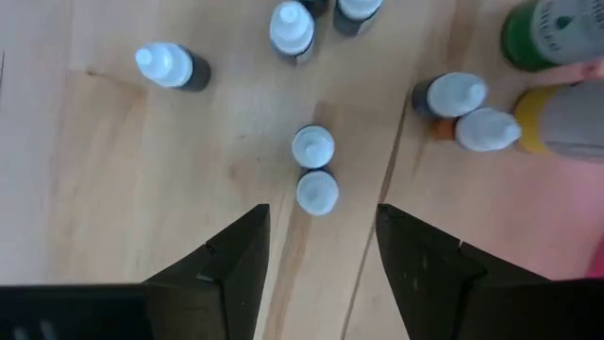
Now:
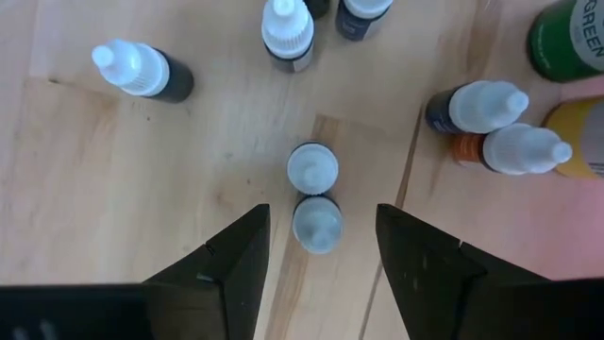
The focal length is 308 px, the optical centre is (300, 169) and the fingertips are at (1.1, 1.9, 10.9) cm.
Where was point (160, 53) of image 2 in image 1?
[186, 51]
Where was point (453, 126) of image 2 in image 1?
[430, 111]
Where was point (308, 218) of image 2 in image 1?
[309, 188]
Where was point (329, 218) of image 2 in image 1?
[326, 188]
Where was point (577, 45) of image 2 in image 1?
[538, 41]
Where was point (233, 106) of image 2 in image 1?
[245, 94]
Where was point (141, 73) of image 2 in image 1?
[171, 69]
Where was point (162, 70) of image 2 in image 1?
[187, 65]
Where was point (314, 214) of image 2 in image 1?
[314, 185]
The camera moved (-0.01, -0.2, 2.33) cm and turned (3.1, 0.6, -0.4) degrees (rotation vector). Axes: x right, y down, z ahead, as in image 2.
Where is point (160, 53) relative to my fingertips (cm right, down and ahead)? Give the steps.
In image 1: (186, 51)
Lens distortion: small
With the camera's turn undone = (186, 51) rotated by (-3.1, -0.6, 0.4) degrees = (185, 69)
Parallax in x = 185 - 160 = 25 px
Pixels from centre = 185 - 300 = -115 px
Depth = (focal length * move right - pixels from centre * move ahead) / parallax = (308 * (-0.01) - (-115) * 2.33) / 25 = (-3.08 - (-267.95)) / 25 = 264.87 / 25 = 10.6 cm
Right of the camera = (x - centre x) * depth / focal length = (160 - 300) * 10.6 / 308 = -4.8 cm
Down from the camera = (y - centre y) * depth / focal length = (53 - 169) * 10.6 / 308 = -4.0 cm
From the fingertips = (right, down, depth) - fingertips = (-4.8, -4.0, 10.6) - (1.1, 1.9, 10.9) = (-5.9, -5.9, -0.3) cm
Between the fingers? no
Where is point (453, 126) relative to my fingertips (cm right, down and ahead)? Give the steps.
In image 1: (430, 111)
Lens distortion: small
With the camera's turn undone = (430, 111) rotated by (-3.1, -0.6, 0.4) degrees = (425, 129)
Parallax in x = 425 - 453 = -28 px
Pixels from centre = 425 - 300 = 125 px
Depth = (focal length * move right - pixels from centre * move ahead) / parallax = (308 * (-0.01) - 125 * 2.33) / (-28) = (-3.08 - 291.25) / (-28) = -294.33 / (-28) = 10.5 cm
Right of the camera = (x - centre x) * depth / focal length = (453 - 300) * 10.5 / 308 = 5.2 cm
Down from the camera = (y - centre y) * depth / focal length = (126 - 169) * 10.5 / 308 = -1.5 cm
From the fingertips = (right, down, depth) - fingertips = (5.2, -1.5, 10.5) - (1.1, 1.9, 10.9) = (4.1, -3.4, -0.4) cm
Between the fingers? no
